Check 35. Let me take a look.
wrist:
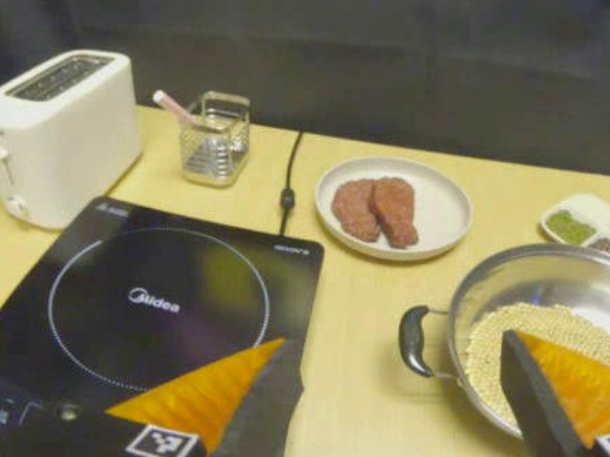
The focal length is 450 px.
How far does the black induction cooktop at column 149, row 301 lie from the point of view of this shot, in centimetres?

39.7 centimeters

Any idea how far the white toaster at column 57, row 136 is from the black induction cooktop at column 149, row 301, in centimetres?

23.6 centimeters

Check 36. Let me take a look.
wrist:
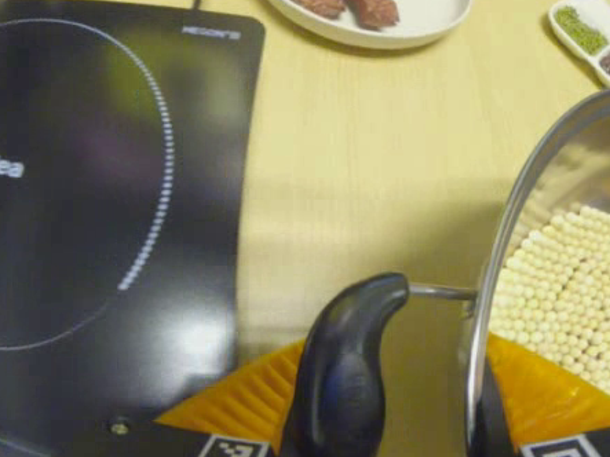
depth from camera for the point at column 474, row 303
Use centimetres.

12.5 centimeters

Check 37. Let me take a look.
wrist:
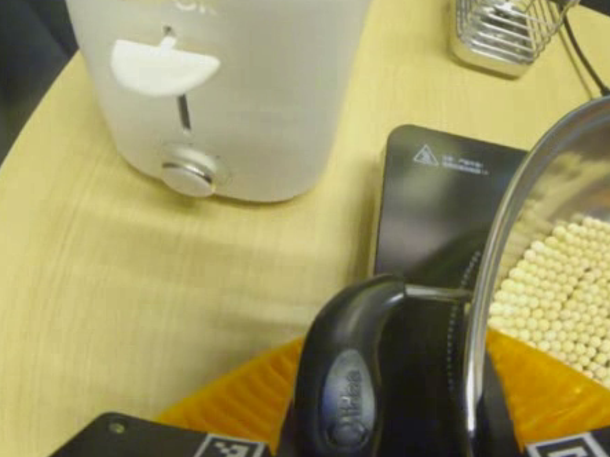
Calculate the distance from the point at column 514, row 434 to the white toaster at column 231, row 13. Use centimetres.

15.4 centimeters

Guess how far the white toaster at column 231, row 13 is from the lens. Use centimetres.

12.3 centimeters

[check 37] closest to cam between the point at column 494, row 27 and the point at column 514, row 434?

the point at column 514, row 434

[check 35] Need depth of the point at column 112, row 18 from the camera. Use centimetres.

69.0 centimeters

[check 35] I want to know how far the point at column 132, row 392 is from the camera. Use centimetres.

32.0 centimeters

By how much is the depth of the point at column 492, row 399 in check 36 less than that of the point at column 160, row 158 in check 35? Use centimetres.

57.2 centimeters

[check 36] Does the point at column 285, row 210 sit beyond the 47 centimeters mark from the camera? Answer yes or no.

no

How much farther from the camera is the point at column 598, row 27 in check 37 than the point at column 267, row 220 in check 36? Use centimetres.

18.5 centimeters

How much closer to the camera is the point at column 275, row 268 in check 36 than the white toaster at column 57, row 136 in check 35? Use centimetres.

23.8 centimeters

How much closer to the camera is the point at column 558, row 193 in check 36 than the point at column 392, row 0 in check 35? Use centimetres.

40.3 centimeters

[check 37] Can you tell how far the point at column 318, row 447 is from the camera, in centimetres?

9.2 centimeters

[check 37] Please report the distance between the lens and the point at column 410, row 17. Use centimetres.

35.6 centimeters

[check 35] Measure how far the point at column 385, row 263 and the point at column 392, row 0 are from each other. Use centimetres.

46.5 centimeters

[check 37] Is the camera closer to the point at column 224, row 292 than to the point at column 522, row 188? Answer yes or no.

no

